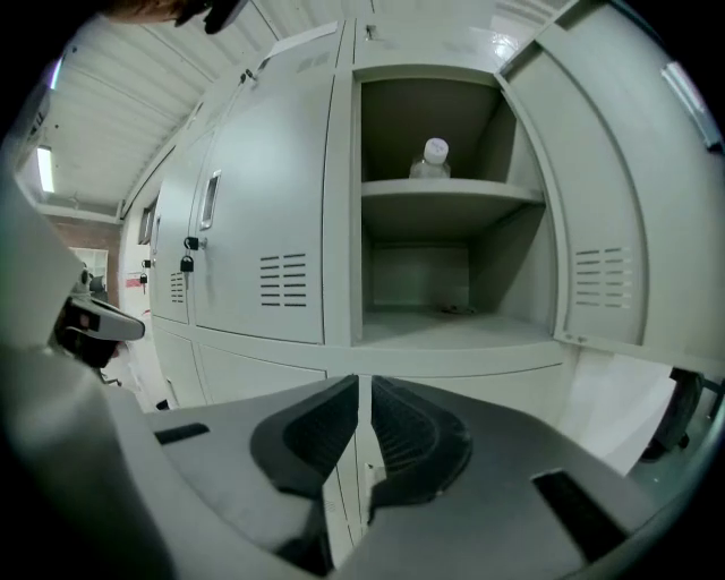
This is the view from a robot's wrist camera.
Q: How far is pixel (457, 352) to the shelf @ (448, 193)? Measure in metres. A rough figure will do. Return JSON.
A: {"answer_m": 0.20}
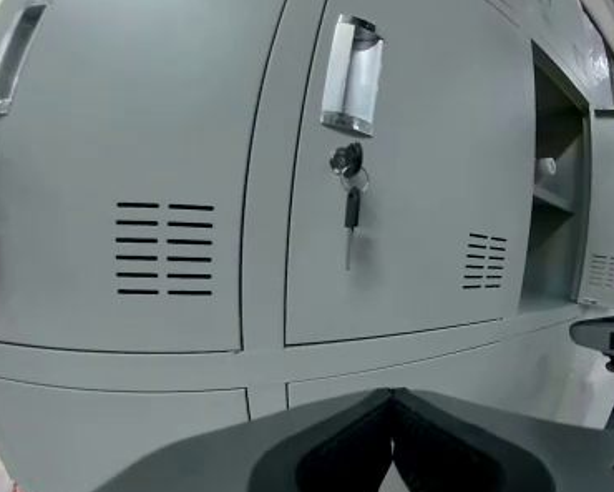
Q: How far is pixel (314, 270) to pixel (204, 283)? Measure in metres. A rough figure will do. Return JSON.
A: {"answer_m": 0.08}
